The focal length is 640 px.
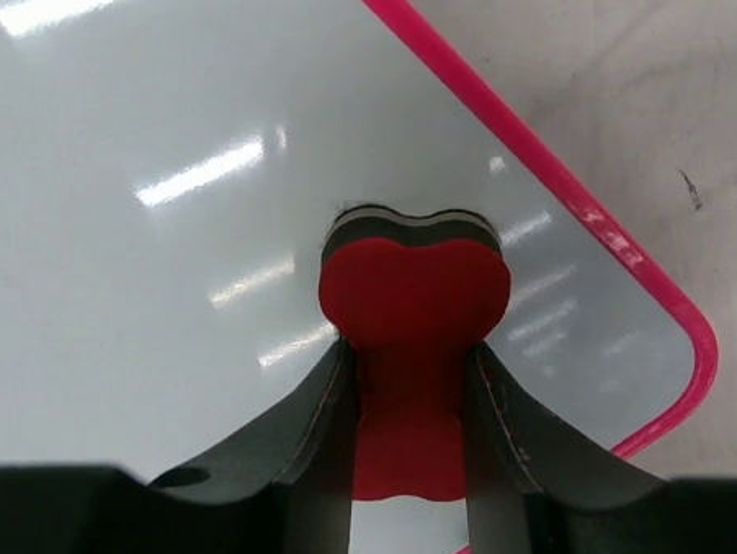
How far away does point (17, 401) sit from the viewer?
0.585ft

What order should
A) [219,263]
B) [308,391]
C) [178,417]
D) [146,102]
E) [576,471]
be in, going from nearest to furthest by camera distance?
1. [576,471]
2. [308,391]
3. [146,102]
4. [219,263]
5. [178,417]

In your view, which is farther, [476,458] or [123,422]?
[123,422]

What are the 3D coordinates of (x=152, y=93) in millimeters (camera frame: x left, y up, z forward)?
(43, 37, 132)

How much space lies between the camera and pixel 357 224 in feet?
0.437

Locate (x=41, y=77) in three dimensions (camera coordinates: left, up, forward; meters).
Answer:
(0.065, 0.040, 0.131)

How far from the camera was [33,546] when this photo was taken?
34 millimetres

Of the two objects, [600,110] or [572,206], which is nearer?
[572,206]

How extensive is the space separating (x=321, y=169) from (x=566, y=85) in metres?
0.105

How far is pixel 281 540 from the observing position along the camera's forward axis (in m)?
0.064

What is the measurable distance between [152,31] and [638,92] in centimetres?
14.1

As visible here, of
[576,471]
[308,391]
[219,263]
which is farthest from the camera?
[219,263]

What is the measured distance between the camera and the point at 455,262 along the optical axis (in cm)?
12.8

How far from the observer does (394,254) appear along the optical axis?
0.128m

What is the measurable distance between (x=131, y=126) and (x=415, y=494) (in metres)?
0.106

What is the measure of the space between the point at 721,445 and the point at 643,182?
3.29 inches

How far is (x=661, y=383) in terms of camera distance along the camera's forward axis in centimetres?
16.4

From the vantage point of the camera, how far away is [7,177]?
0.471 ft

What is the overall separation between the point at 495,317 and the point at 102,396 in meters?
0.111

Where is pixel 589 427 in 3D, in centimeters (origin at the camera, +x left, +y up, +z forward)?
(-6.1, -4.2, 17.2)

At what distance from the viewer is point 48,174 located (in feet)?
0.470

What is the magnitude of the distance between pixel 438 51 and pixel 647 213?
10.0 cm

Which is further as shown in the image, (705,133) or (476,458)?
(705,133)
